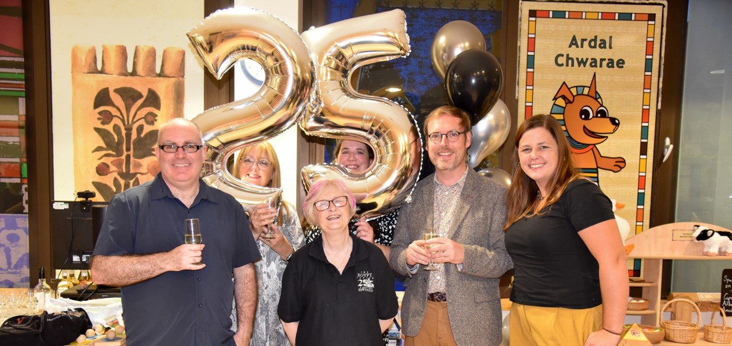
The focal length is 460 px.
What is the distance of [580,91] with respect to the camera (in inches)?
132

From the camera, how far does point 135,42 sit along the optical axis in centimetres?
315

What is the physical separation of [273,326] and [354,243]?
28.1 inches

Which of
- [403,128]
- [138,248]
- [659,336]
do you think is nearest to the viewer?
[138,248]

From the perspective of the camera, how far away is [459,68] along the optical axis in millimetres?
2148

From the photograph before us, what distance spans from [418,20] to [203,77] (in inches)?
62.3

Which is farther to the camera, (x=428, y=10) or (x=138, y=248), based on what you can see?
(x=428, y=10)

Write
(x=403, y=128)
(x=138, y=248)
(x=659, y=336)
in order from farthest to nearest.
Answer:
1. (x=659, y=336)
2. (x=403, y=128)
3. (x=138, y=248)

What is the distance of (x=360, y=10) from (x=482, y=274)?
2.21 m

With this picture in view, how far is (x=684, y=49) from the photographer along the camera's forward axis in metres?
3.40

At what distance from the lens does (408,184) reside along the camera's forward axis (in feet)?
6.96

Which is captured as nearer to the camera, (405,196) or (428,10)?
(405,196)

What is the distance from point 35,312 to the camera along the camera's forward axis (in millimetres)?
2615

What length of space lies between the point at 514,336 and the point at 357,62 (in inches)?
55.1

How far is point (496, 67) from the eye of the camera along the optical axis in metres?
2.15

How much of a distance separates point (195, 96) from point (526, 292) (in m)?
2.52

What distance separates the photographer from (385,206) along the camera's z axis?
6.93ft

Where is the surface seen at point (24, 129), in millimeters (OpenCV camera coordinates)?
(-2376, -306, 3178)

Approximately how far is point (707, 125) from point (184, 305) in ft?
12.5

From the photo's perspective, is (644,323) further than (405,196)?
Yes

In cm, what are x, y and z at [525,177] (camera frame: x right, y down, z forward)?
(66, 2, 188)

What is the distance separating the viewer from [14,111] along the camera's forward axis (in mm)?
3168

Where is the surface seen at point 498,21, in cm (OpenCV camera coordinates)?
(97, -111, 333)
